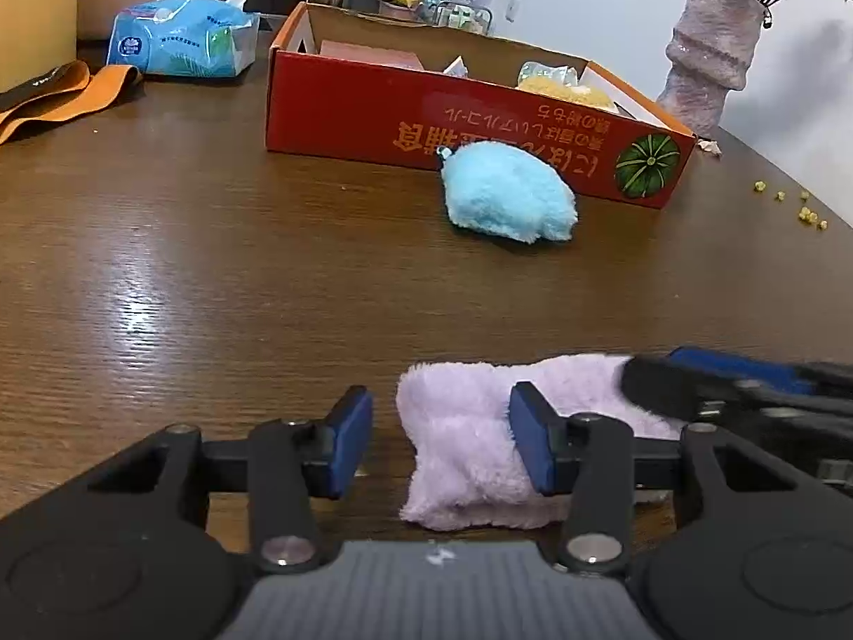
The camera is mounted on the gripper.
open gripper how much for the plush toy at (509, 194)? A rough figure will do. Don't use digits. -> eight centimetres
Which one is closer up, the cardboard box at (446, 109) or the folded fleece cloth at (474, 432)? -> the folded fleece cloth
Which is the more distant of the wooden table at (165, 257) and the plush toy at (509, 194)? -> the plush toy
What's the spatial distance between the plush toy at (509, 194) and the folded fleece cloth at (474, 432)? A rough figure will do. Don't use digits. -> eighteen centimetres
